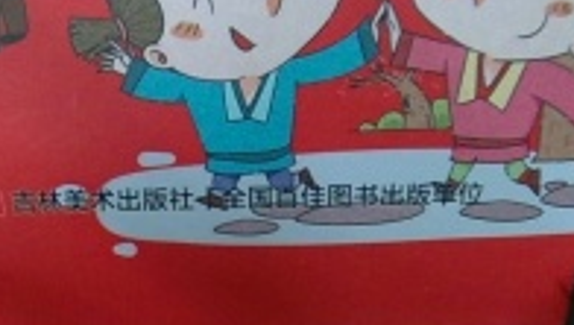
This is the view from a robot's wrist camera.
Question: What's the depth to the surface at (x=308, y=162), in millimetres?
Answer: 84 mm

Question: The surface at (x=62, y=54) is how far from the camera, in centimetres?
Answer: 7.8 cm

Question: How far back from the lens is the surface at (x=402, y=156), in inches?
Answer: 3.4 in

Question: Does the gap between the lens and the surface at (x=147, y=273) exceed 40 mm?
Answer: Yes

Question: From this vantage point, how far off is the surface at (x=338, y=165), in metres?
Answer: 0.085 m

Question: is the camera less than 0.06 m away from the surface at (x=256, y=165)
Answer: No

